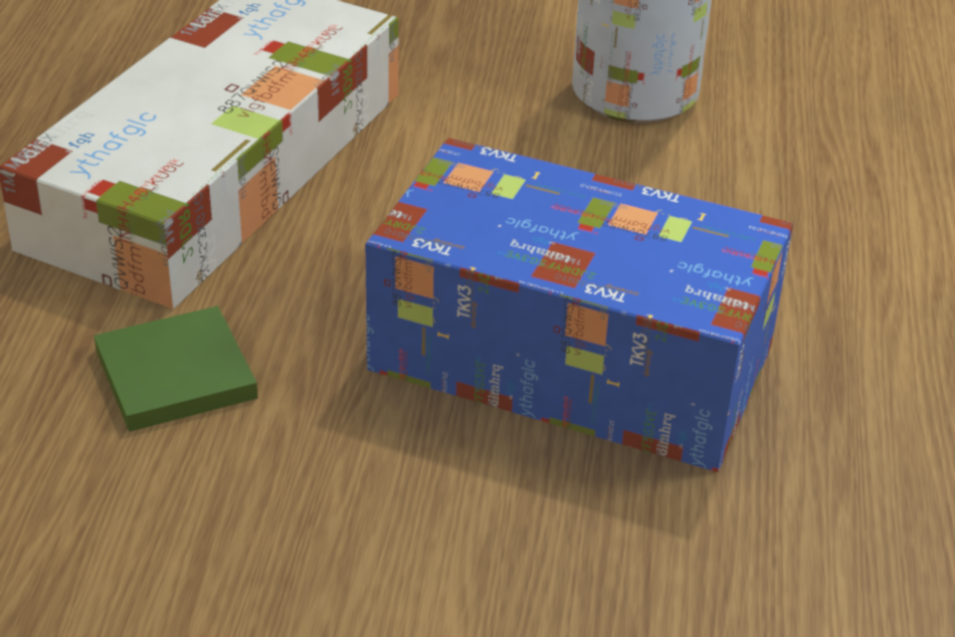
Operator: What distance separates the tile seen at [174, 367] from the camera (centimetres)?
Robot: Roughly 71.7 centimeters.
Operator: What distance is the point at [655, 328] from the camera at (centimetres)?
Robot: Roughly 65.8 centimeters.
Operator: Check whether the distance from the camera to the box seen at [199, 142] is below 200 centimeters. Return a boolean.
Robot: True
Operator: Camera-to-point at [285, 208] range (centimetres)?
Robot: Roughly 82.4 centimeters.
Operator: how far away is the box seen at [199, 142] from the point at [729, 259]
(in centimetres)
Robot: Roughly 25.5 centimeters.
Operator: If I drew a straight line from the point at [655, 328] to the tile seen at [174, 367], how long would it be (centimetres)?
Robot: Roughly 20.6 centimeters.
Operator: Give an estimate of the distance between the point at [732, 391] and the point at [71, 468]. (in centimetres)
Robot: Roughly 26.6 centimeters.
